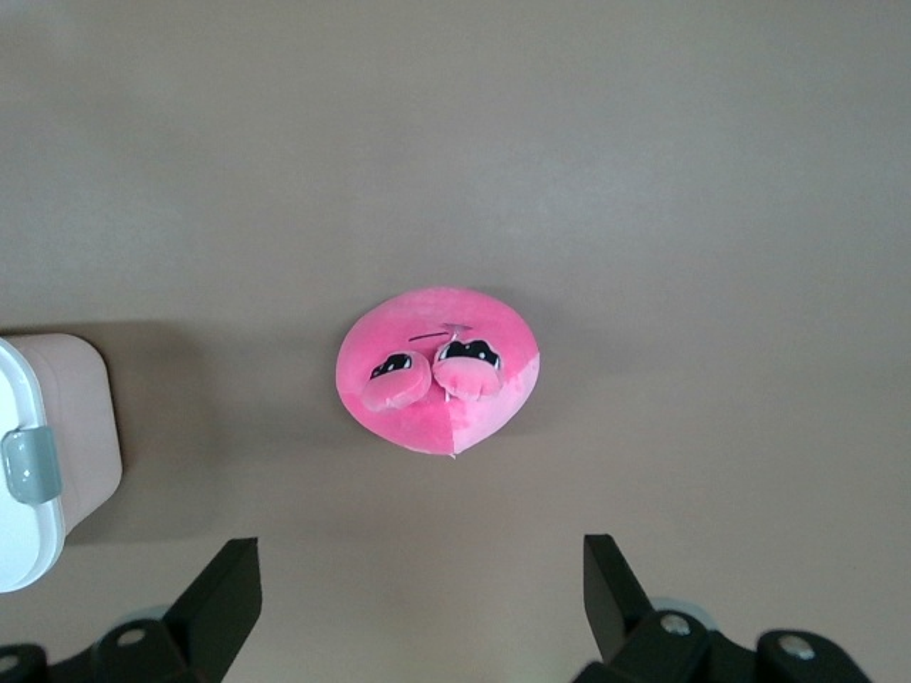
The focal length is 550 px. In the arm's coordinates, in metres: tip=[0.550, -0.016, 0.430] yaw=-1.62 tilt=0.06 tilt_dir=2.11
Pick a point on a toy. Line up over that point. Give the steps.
Toy: pixel (437, 366)
Going straight down, the gripper lands at: (457, 373)
Error right in the picture ≈ -0.015 m
Error up in the picture ≈ 0.004 m
Picture right, in the arm's axes = (cos(yaw), sin(yaw)) = (cos(-1.62), sin(-1.62)) = (-0.049, -0.999)
Picture up, in the arm's axes = (-sin(yaw), cos(yaw)) = (0.999, -0.049)
Move = error right * picture right + error up * picture up = -0.015 * (-0.049, -0.999) + 0.004 * (0.999, -0.049) = (0.005, 0.015) m
Goal = tip + move = (0.550, -0.016) + (0.005, 0.015) = (0.555, -0.001) m
Distance to move = sqrt(0.005^2 + 0.015^2) = 0.016 m
Lined up before moving (within 0.02 m)? 0.016 < 0.02, so yes
